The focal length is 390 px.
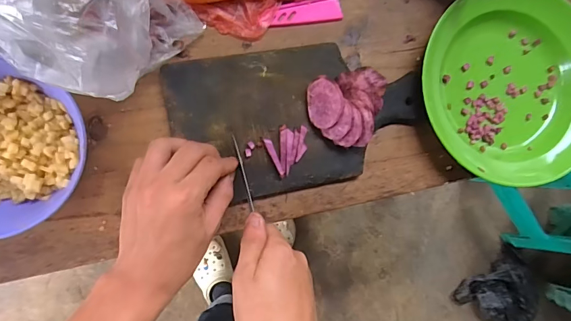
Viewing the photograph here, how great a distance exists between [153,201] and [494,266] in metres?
1.500

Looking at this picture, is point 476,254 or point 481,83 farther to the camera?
point 476,254

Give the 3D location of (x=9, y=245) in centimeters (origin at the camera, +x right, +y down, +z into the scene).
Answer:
(-25.2, 7.7, 35.3)

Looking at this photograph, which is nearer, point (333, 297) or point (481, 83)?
point (481, 83)

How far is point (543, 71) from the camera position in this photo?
462 mm

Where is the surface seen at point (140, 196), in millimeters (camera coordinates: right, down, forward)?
(-113, 28, 301)

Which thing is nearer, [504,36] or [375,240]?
[504,36]

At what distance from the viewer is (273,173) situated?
15.02 inches

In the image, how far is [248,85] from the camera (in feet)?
1.263

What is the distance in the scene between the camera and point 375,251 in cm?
133.5

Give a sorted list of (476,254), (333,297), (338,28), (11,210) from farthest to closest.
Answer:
1. (476,254)
2. (333,297)
3. (338,28)
4. (11,210)

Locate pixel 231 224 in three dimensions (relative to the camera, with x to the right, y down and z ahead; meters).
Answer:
(-0.054, 0.064, 0.386)

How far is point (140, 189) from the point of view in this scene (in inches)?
11.97

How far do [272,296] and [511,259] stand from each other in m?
1.418

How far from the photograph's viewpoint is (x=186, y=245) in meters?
0.300

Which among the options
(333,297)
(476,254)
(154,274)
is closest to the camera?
(154,274)

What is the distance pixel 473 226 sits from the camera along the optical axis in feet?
4.780

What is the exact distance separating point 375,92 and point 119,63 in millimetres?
234

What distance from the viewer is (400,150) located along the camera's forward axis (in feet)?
1.375

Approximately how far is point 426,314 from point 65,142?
4.544 ft

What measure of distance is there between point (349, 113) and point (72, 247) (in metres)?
0.289

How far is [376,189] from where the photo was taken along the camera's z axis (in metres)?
0.413

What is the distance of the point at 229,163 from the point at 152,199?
0.252ft
